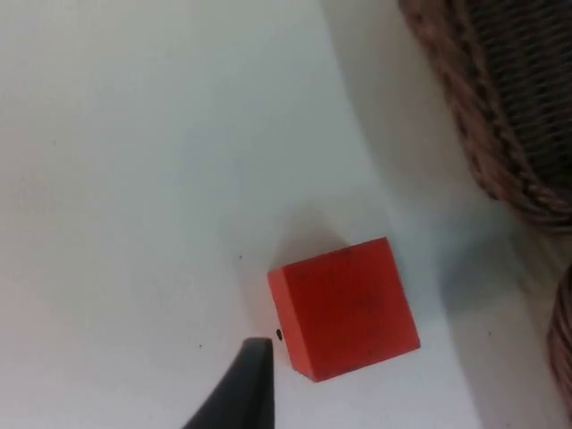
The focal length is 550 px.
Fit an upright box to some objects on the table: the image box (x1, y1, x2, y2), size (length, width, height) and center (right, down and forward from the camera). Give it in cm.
red cube: [268, 239, 420, 382]; [4.9, 4.8, 4.9]; [2.2, 4.4, 25.2] cm

